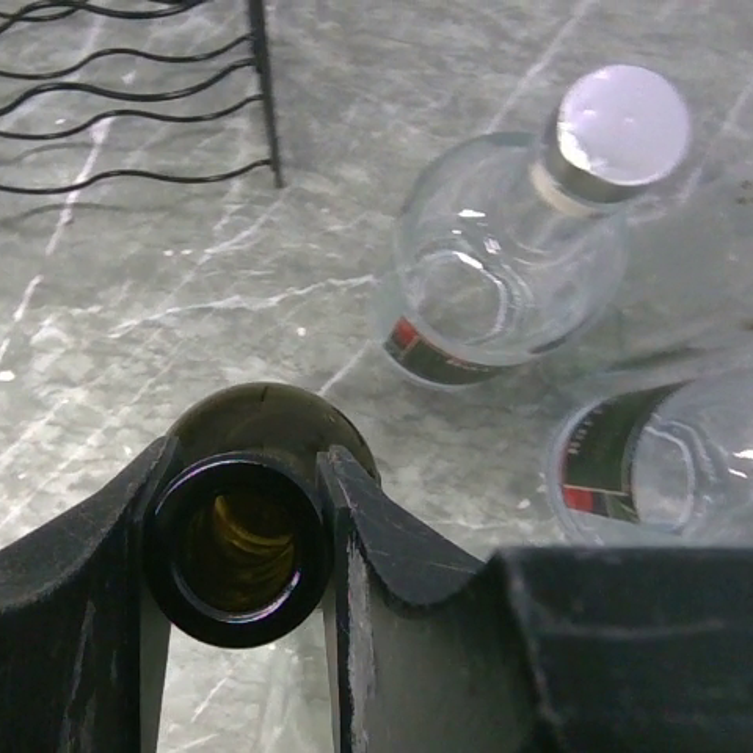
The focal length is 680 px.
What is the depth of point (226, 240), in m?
0.412
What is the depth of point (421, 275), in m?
0.273
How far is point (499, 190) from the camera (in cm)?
24.2
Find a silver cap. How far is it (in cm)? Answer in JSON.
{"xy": [620, 124], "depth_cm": 17.1}
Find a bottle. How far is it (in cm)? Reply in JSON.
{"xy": [499, 281], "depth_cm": 25.5}
